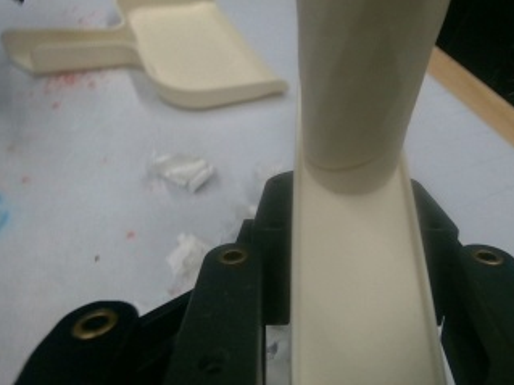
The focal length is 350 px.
Width-wise, the handle at (45, 50) comes in at 29mm.
From where the picture was taken, the dustpan at (176, 39) is about 320mm away.
